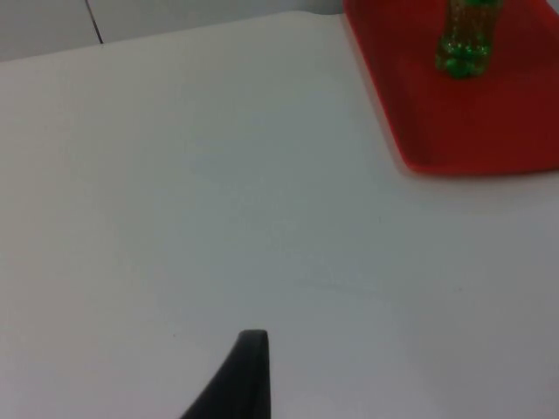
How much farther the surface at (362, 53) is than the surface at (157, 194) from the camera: 134 mm.
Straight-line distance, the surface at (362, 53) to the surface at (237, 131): 200 mm.
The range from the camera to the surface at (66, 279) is 469 mm.
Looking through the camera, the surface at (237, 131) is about 583 mm away.
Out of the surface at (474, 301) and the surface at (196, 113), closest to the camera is the surface at (474, 301).
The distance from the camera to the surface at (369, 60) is 633 mm.
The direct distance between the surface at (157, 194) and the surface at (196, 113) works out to 125 mm.
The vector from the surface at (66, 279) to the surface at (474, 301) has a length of 345 mm.
